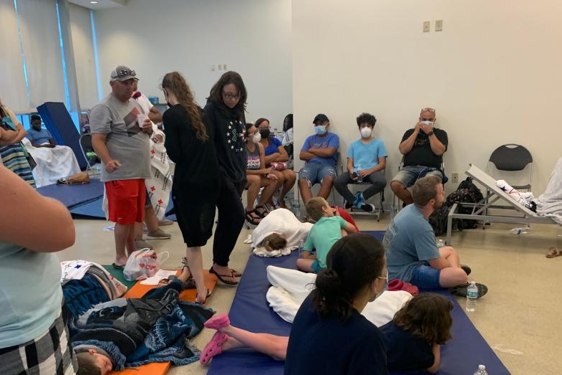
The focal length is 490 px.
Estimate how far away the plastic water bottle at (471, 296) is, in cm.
330.5
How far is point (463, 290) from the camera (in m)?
3.490
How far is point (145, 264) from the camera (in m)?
3.857
